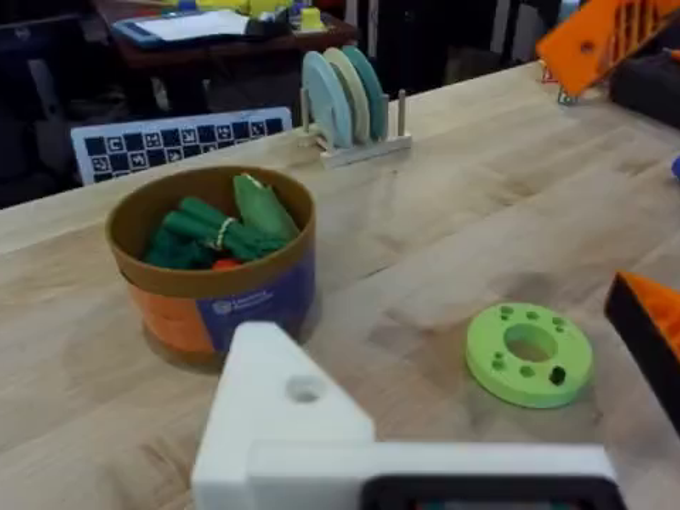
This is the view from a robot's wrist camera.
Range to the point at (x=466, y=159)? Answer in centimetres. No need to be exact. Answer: That's 64 cm.
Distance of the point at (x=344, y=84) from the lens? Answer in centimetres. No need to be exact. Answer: 59 cm or so.
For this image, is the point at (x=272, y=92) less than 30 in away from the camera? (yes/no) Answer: No
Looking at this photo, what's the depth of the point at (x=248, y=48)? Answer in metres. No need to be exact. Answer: It's 1.46 m away.
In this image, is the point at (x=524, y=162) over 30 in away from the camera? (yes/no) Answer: No
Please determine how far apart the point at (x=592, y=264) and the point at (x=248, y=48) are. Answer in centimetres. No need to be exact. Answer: Best guess: 125 cm.
